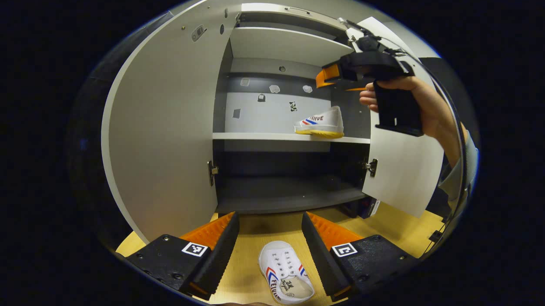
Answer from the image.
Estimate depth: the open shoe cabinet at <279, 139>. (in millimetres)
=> It's roughly 315 millimetres from the lens.
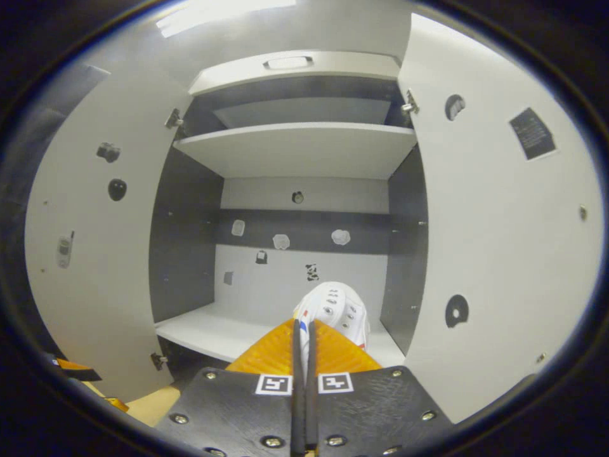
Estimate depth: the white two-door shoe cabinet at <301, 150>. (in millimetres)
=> It's roughly 401 millimetres from the lens.
